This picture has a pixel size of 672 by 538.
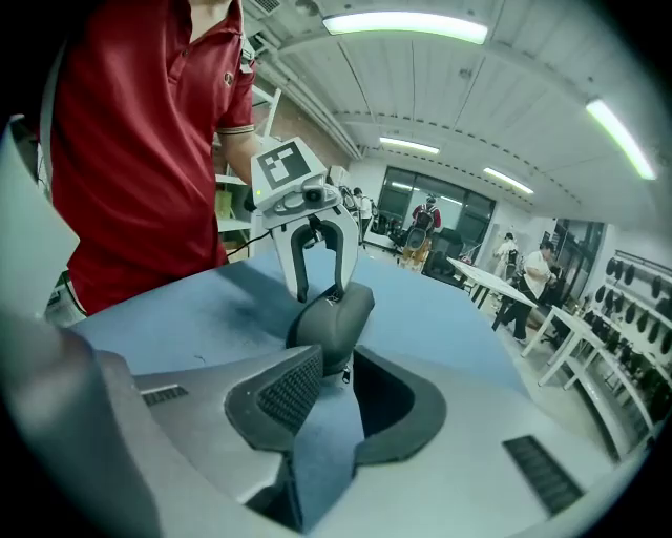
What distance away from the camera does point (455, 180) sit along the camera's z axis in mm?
3715

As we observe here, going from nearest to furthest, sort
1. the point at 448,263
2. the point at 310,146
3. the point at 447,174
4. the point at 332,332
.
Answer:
the point at 332,332
the point at 448,263
the point at 310,146
the point at 447,174

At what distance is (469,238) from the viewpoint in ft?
13.418

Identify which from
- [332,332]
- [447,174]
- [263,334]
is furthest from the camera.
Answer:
[447,174]

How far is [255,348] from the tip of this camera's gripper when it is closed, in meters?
0.106

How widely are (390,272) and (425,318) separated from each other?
216mm

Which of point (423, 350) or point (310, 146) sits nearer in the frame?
point (423, 350)

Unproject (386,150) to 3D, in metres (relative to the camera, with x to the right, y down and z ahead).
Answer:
(1.457, -3.517, 4.057)

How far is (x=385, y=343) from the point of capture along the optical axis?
20.9cm

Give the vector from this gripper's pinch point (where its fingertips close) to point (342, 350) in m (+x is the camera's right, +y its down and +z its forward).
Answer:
(0.010, 0.016, 0.016)

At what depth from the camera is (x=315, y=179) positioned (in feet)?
0.551

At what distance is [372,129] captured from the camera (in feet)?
9.803

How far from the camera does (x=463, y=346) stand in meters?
0.224

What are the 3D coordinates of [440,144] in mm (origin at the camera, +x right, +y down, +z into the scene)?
(2239, -2699, 2608)

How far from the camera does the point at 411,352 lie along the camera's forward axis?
198 millimetres

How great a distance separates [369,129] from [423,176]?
220.3 cm

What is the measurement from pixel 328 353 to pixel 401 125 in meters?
3.740

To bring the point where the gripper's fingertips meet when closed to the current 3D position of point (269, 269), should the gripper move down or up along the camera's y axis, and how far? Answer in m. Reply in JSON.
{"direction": "up", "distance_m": 0.047}

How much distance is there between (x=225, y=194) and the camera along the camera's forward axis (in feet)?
4.376

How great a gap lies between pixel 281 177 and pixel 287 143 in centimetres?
5.0

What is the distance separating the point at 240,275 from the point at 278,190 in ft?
0.647

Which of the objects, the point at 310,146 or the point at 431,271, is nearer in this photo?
the point at 431,271

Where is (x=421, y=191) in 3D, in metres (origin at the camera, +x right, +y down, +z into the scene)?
(2.543, -2.311, 4.279)

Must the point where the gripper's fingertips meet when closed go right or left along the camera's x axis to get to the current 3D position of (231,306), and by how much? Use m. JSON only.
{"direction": "left", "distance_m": 0.149}

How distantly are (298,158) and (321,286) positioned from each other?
232mm

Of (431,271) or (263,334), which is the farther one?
(431,271)

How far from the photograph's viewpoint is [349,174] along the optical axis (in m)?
4.167
